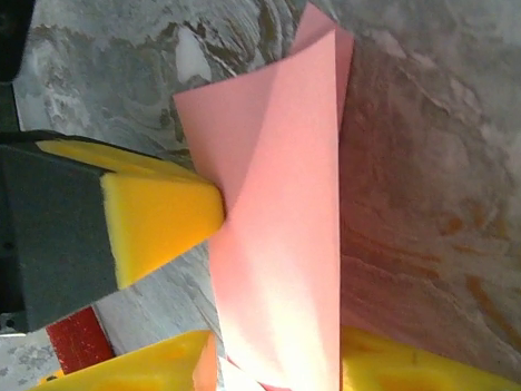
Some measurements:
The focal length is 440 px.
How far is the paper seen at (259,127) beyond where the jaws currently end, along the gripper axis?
47 millimeters

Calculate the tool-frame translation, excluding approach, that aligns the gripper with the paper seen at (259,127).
left by 2 millimeters and up by 34 millimeters

